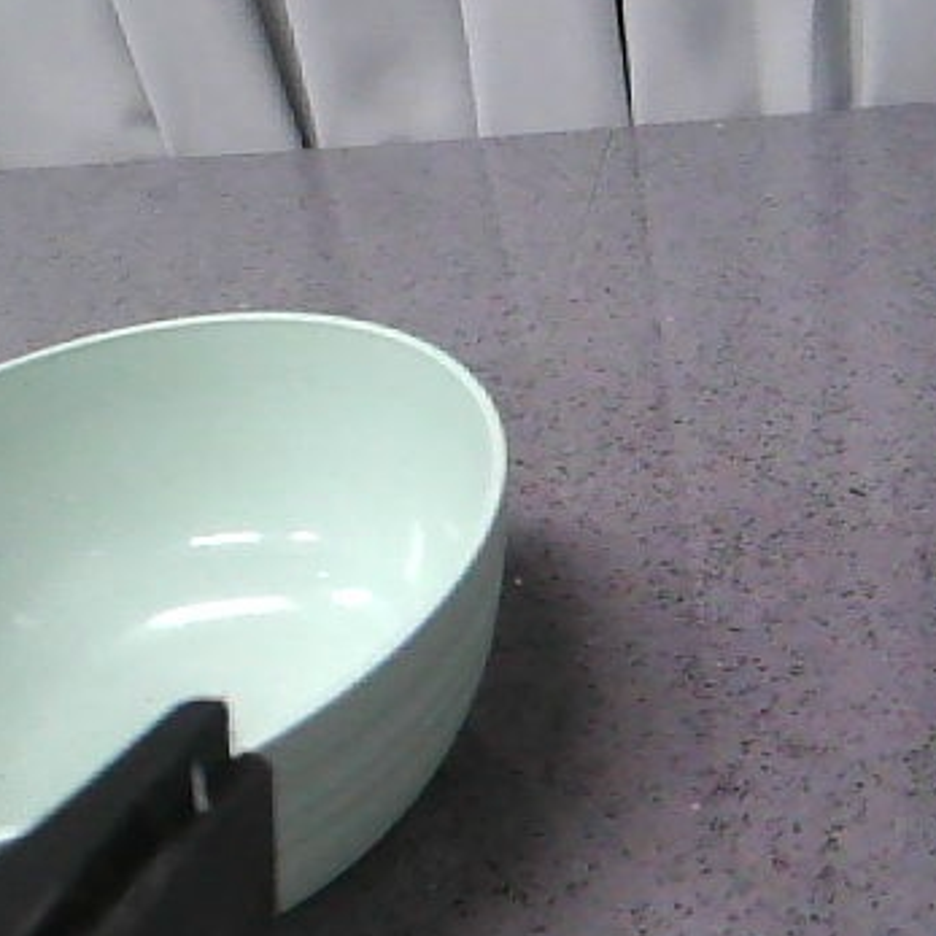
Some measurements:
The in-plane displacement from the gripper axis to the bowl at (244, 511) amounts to 11.0 cm left and 10.1 cm down.
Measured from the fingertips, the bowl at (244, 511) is 31.7 cm away.
